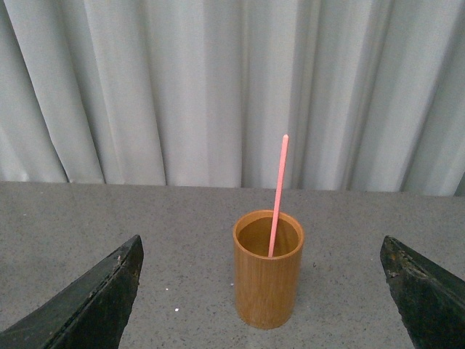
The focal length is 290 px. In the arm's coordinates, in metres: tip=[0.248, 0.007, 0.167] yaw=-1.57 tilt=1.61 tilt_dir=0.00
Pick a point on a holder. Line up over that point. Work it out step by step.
Holder: at (267, 284)
Spot straight below the gripper: below the image
Gap right in the image: about 0.024 m
Gap up in the image: about 0.149 m
Image right, in the arm's axes = (cos(yaw), sin(yaw)) = (cos(-1.57), sin(-1.57)) = (0.001, -1.000)
Image up, in the arm's axes = (-sin(yaw), cos(yaw)) = (1.000, 0.001)
Move = gap right * image right + gap up * image up = 0.024 * (0.001, -1.000) + 0.149 * (1.000, 0.001) = (0.149, -0.024) m
Target = tip + move = (0.248, 0.007) + (0.149, -0.024) = (0.397, -0.017) m
Distance to move = sqrt(0.149^2 + (-0.024)^2) = 0.151 m
Lined up already (within 0.02 m)? 0.151 >= 0.02, so no
